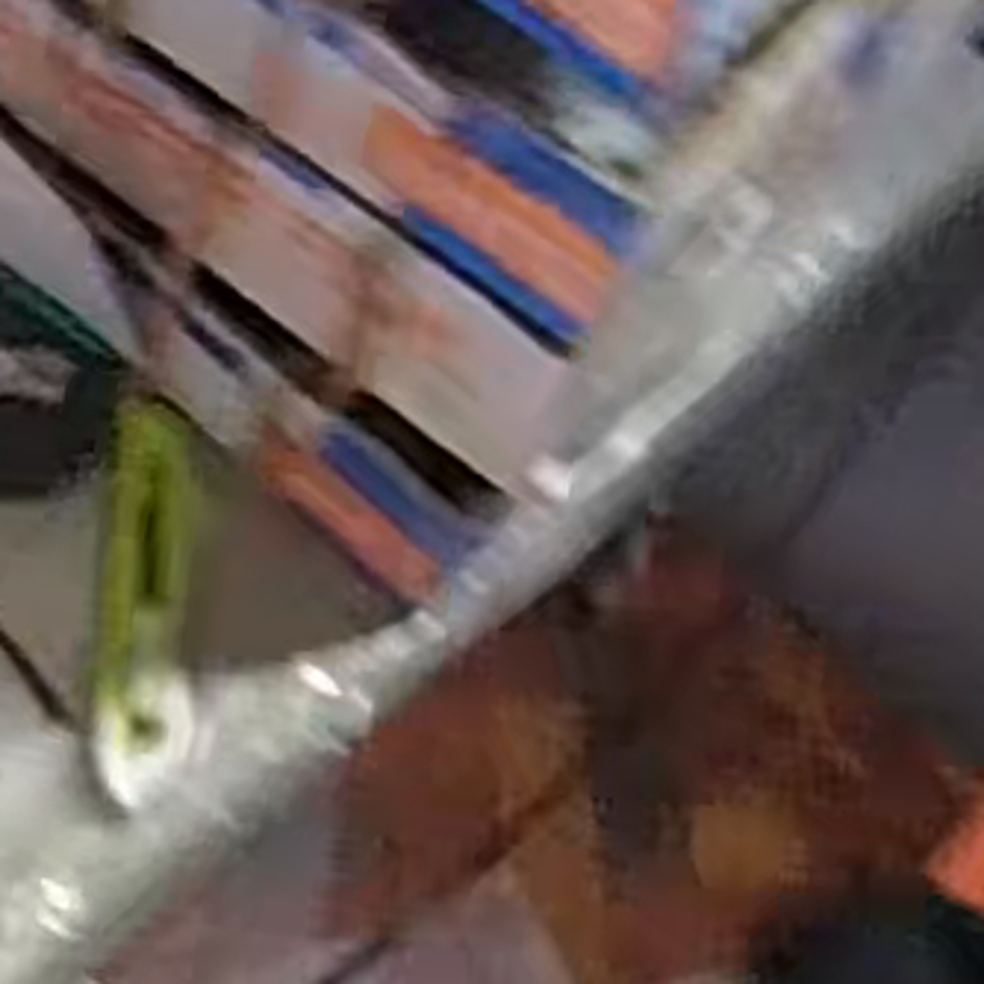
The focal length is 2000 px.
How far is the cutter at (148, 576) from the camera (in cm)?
72.7
